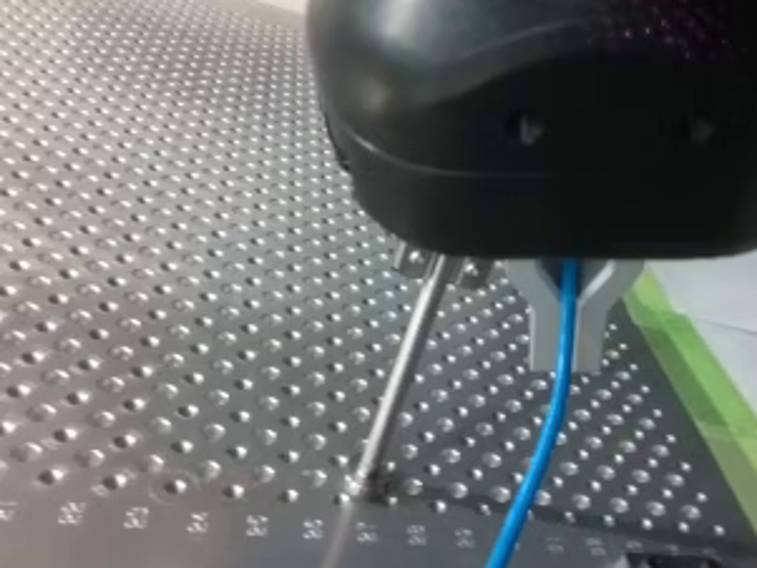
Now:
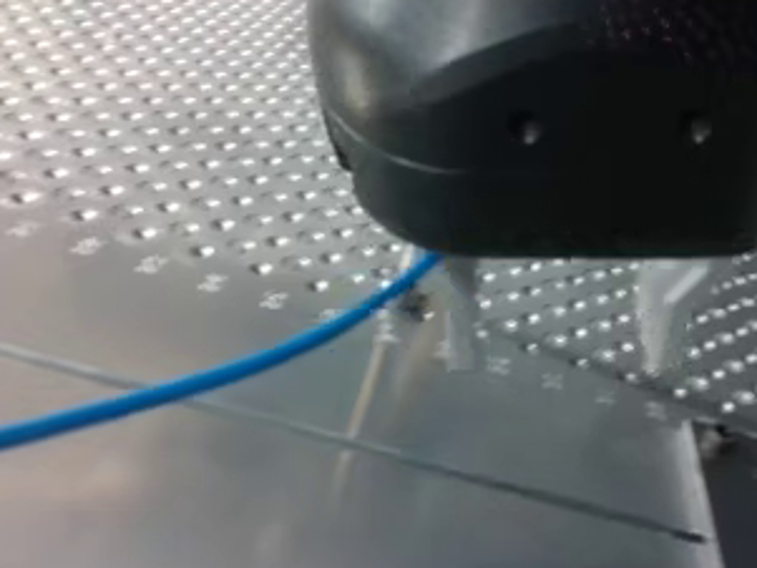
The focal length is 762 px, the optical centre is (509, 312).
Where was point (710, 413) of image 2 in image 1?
[636, 535]
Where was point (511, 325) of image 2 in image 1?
[462, 487]
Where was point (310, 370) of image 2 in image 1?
out of view
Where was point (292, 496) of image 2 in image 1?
out of view
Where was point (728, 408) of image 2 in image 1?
[647, 524]
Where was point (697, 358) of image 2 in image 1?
[613, 476]
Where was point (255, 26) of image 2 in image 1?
[122, 160]
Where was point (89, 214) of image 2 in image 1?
[49, 468]
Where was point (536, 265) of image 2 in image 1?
[464, 409]
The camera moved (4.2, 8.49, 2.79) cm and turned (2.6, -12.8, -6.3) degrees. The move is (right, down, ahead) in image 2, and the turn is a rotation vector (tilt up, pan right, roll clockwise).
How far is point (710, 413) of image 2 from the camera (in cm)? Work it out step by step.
Same point in image 1: (636, 535)
Lens distortion: small
Corrected for the turn = (636, 535) rotated by (-2.6, 12.8, 6.3) degrees = (794, 612)
Parallax in y = 612 - 413 = 199 px
Pixels from centre = 612 - 312 = 300 px
Depth = (focal length * move down - pixels from centre * move ahead) / parallax = (762 * 8.49 - 300 * 2.79) / 199 = (6469.38 - 837) / 199 = 5632.38 / 199 = 28.3 cm
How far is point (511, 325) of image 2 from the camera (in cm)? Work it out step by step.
Same point in image 1: (462, 487)
Lens distortion: small
Corrected for the turn = (462, 487) rotated by (-2.6, 12.8, 6.3) degrees = (612, 529)
Parallax in y = 529 - 325 = 204 px
Pixels from centre = 529 - 312 = 217 px
Depth = (focal length * move down - pixels from centre * move ahead) / parallax = (762 * 8.49 - 217 * 2.79) / 204 = (6469.38 - 605.43) / 204 = 5863.95 / 204 = 28.7 cm
